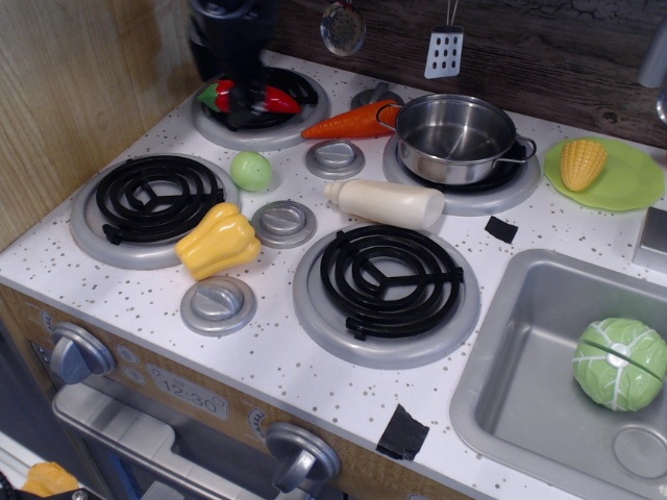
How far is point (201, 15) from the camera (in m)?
0.432
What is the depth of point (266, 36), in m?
0.474
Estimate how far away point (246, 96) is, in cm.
47.9
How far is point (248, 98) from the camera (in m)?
0.482
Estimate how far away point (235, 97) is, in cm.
47.9
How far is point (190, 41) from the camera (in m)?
0.505
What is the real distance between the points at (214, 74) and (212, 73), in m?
0.003
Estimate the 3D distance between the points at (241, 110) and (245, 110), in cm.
0.4
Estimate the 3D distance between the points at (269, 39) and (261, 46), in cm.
0.8
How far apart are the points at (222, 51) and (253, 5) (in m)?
0.041
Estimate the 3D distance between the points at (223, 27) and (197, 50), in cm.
7.8
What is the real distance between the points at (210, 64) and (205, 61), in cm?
0.6
